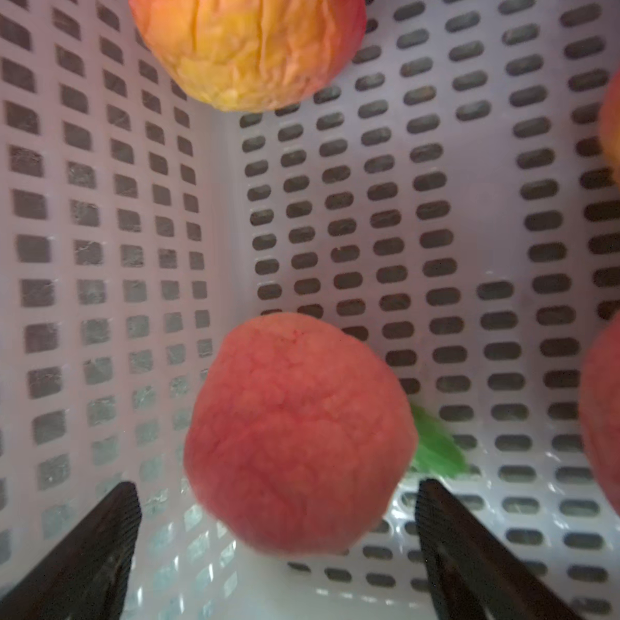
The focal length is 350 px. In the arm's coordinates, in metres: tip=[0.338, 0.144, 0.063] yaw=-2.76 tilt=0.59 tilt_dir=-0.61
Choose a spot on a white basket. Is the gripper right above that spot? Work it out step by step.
White basket: at (476, 273)
Where the gripper would land: (274, 504)
Error right in the image ≈ 0.056 m
Error up in the image ≈ 0.062 m
Image right, in the arm's axes = (cos(yaw), sin(yaw)) = (cos(-2.76), sin(-2.76)) = (-0.928, -0.372)
Image up, in the arm's axes = (-sin(yaw), cos(yaw)) = (0.372, -0.928)
Move = error right × image right + error up × image up = 0.056 × (-0.928, -0.372) + 0.062 × (0.372, -0.928) = (-0.029, -0.078) m
New position = tip + move = (0.338, 0.144) + (-0.029, -0.078) = (0.309, 0.066) m
Distance to move = √((-0.029)² + (-0.078)²) = 0.083 m
Lined up (within 0.02 m)? 0.083 ≥ 0.02, so no
